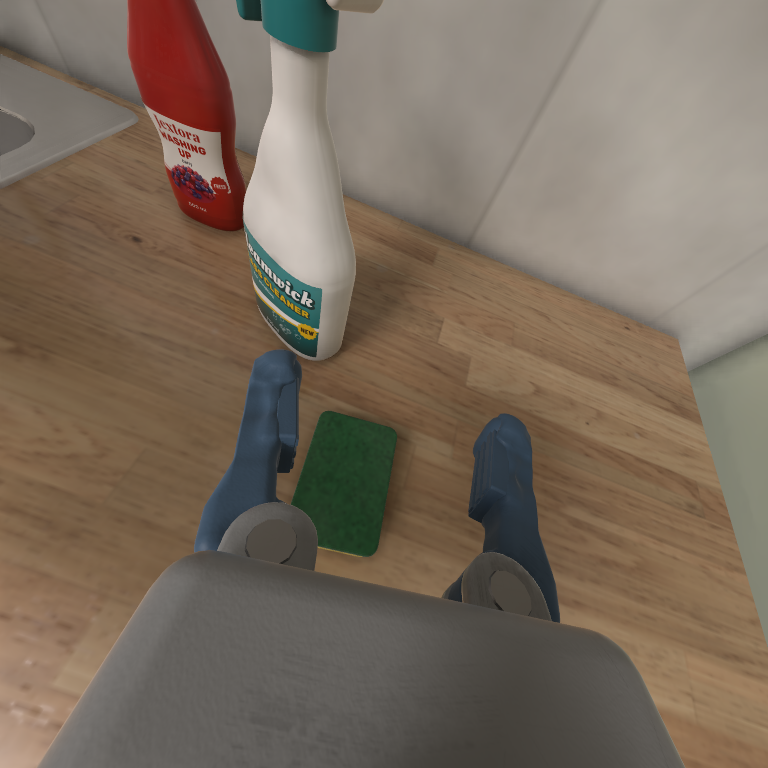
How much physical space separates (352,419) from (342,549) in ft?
0.30

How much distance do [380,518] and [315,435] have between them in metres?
0.08

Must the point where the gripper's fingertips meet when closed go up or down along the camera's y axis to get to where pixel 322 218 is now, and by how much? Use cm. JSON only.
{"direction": "up", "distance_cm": 10.9}

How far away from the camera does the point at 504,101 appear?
31.8 cm

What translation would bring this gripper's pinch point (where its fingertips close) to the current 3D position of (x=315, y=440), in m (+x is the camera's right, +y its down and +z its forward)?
(-0.055, 0.035, 0.109)

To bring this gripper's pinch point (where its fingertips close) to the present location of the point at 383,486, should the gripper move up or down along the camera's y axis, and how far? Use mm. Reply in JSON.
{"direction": "down", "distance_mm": 68}

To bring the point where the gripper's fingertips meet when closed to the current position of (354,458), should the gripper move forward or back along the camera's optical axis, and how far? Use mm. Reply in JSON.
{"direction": "forward", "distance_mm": 110}

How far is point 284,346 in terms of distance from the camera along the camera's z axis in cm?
30.2

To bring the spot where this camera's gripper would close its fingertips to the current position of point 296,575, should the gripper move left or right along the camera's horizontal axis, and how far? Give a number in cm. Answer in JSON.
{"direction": "left", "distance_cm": 1.6}

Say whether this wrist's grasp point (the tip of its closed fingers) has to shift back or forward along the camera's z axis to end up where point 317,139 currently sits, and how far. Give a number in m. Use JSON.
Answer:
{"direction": "forward", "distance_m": 0.044}

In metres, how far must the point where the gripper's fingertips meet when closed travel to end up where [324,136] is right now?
0.16

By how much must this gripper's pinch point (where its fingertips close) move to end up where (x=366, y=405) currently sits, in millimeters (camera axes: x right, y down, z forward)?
(-20, 12, 169)

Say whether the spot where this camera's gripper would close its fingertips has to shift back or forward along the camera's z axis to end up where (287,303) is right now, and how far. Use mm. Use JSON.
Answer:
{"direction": "forward", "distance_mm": 119}

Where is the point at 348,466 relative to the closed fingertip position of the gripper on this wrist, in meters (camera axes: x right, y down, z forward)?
(-0.030, 0.053, 0.106)

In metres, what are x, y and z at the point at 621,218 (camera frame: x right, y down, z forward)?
(0.285, -0.199, 0.370)

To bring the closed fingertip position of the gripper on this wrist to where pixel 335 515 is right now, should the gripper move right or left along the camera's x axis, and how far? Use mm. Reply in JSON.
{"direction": "left", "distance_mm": 37}

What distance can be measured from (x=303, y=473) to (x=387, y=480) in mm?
62

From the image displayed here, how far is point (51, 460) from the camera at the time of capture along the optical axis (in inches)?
8.43

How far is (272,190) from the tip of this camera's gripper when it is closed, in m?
0.16

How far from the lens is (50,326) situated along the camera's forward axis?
0.26 m
